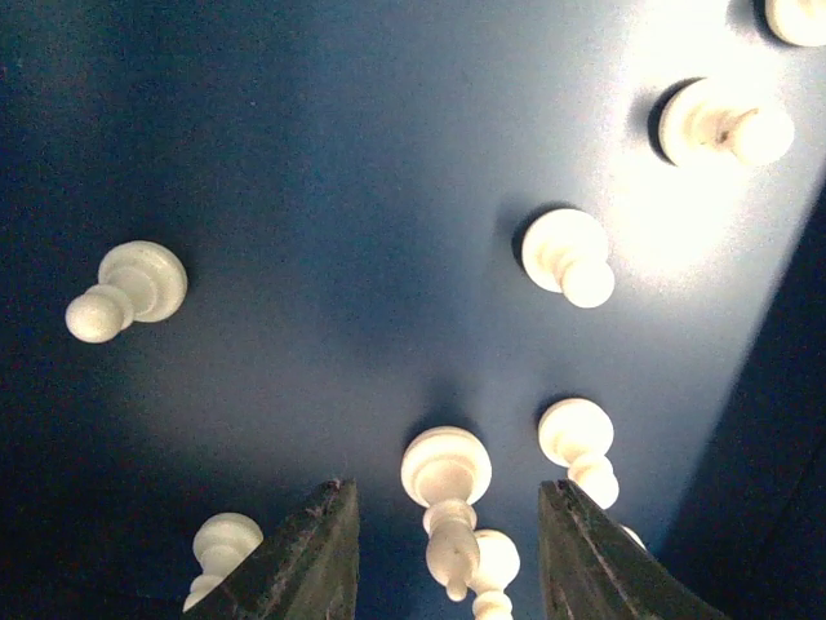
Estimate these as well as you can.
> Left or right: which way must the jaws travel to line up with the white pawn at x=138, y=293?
left
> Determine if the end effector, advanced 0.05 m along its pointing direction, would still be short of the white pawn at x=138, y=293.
no
